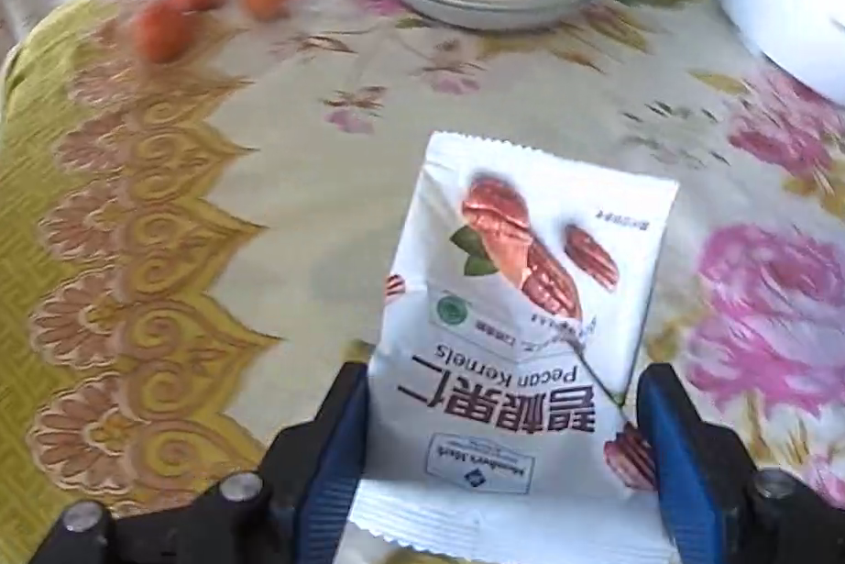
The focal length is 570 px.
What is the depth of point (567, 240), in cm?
11.6
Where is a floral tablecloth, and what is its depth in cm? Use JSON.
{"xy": [758, 172], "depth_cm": 34.3}
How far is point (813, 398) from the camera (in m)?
0.252
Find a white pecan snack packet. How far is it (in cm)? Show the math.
Location: (521, 337)
Edges: (377, 341), (633, 371)
Apparent span = √((633 − 377)² + (371 − 341)²) = 258 px
Real span ≈ 5.3 cm
Distance from the camera = focal length × real span ÷ apparent span = 570 × 5.3 ÷ 258 = 11.7 cm
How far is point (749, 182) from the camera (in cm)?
33.5
